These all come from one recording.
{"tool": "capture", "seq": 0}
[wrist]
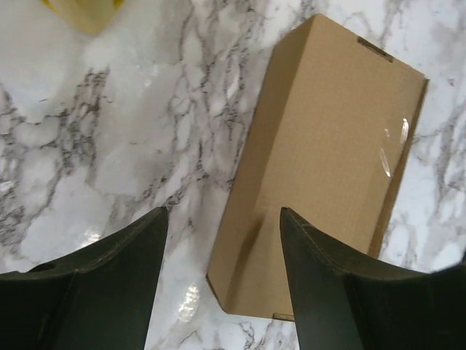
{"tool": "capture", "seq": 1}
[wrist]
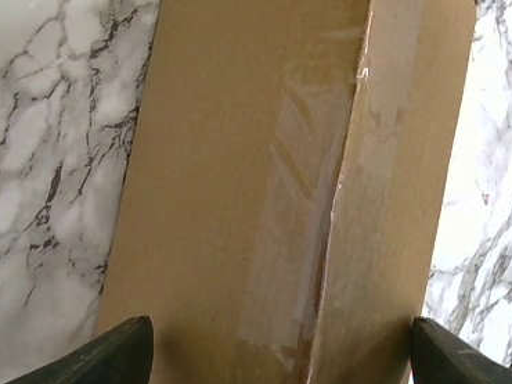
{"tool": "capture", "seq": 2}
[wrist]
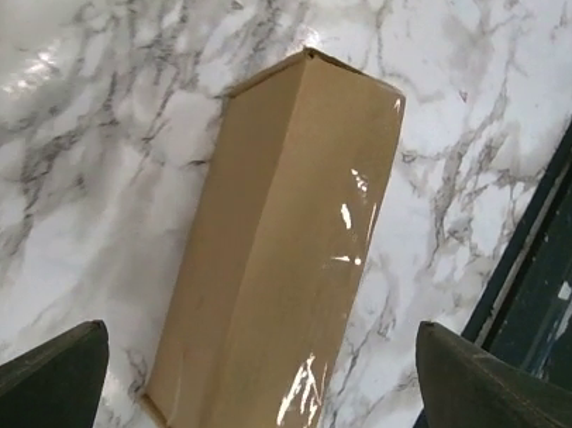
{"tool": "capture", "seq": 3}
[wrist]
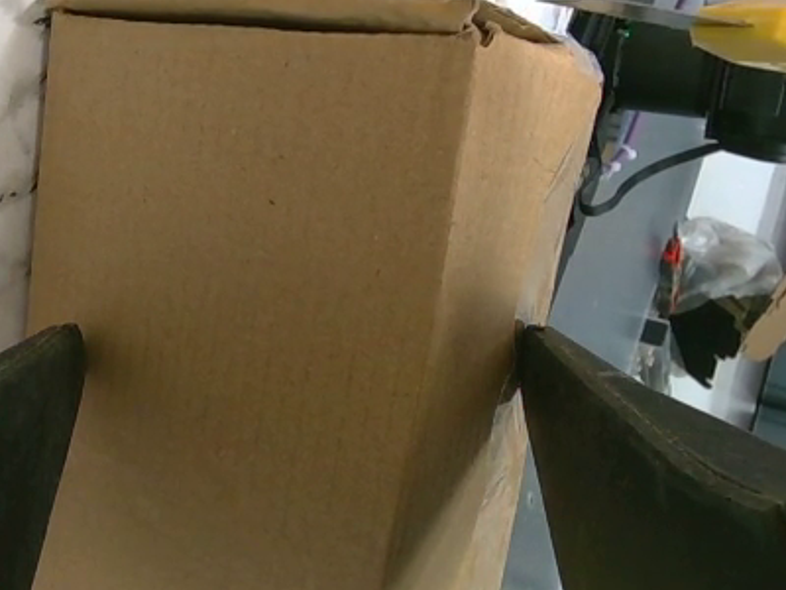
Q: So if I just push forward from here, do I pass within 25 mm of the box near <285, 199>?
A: No.
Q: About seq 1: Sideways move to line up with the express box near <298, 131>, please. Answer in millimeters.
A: Right by 6 mm.
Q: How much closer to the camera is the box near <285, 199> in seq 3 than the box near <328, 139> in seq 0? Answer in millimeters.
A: 50 mm.
